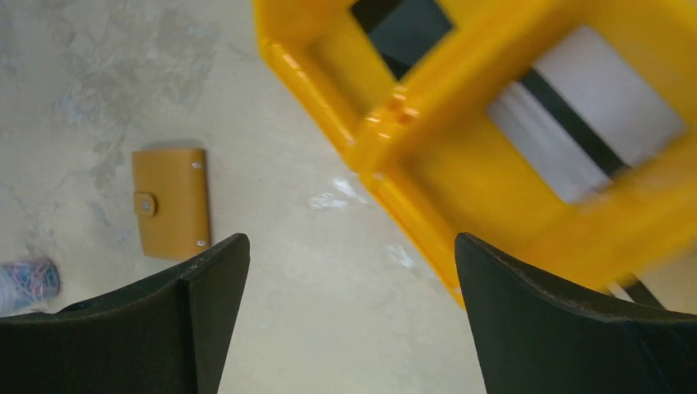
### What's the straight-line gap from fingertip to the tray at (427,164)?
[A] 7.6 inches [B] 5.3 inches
B

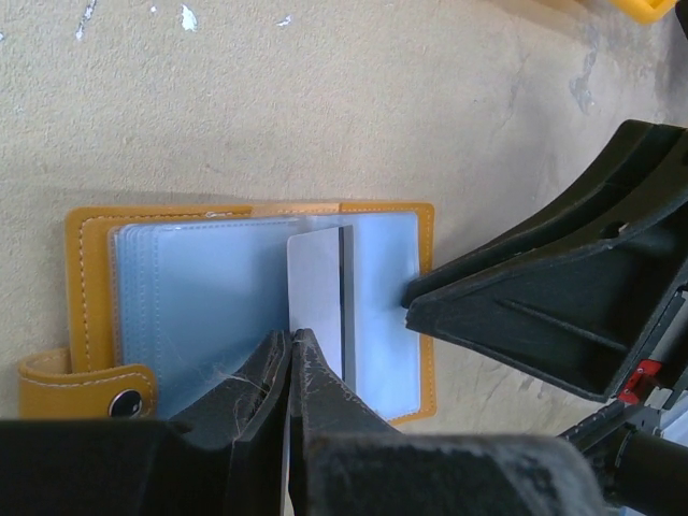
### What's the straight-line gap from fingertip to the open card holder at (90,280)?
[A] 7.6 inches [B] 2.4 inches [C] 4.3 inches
B

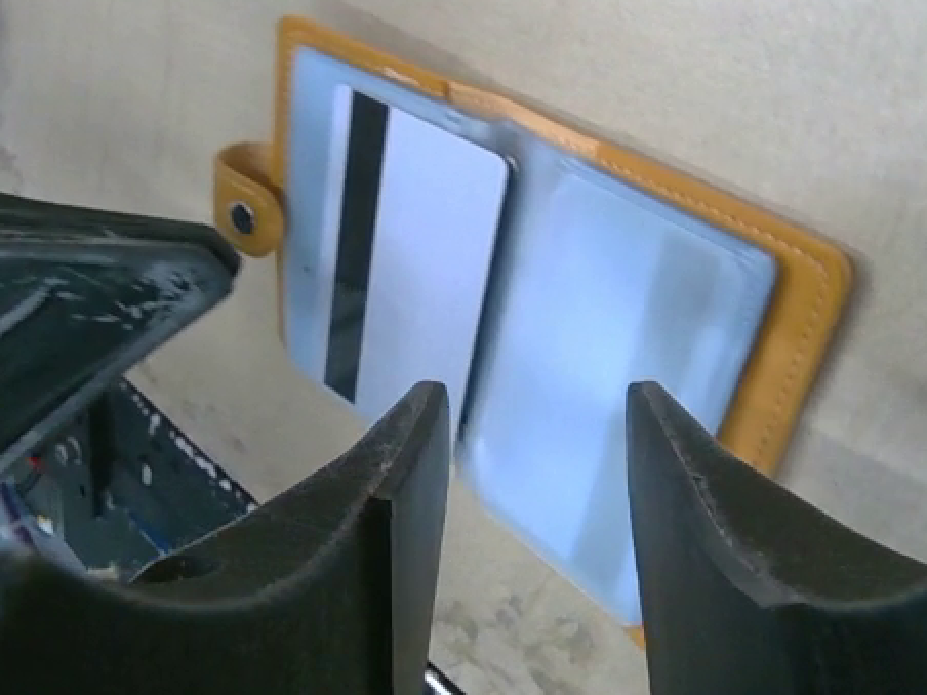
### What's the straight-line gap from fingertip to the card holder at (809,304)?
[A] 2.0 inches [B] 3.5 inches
A

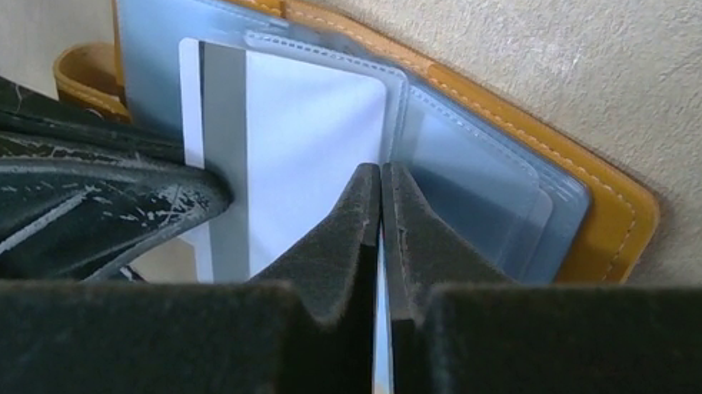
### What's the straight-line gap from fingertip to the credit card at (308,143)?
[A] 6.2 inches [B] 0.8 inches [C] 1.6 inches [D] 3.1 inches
B

